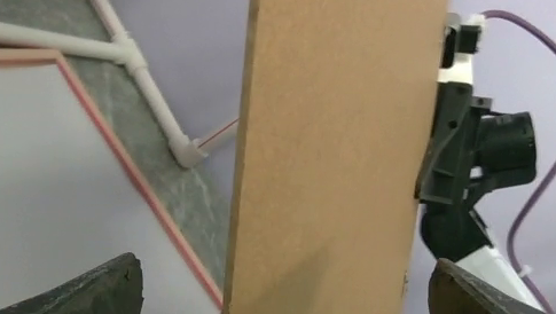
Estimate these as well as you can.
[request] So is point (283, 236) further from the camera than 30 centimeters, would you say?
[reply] no
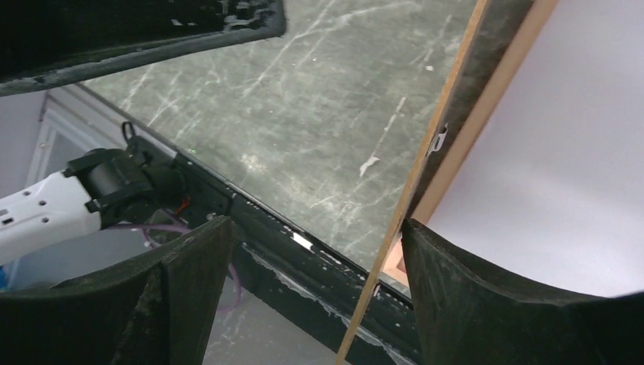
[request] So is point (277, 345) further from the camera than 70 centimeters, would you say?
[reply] no
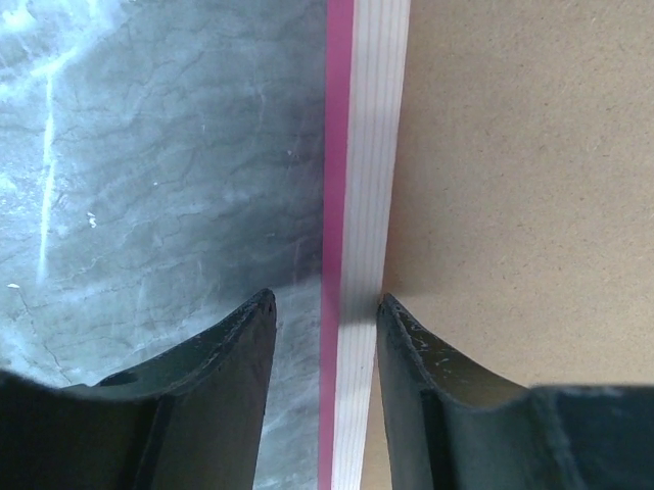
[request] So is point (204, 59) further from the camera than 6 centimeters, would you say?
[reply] yes
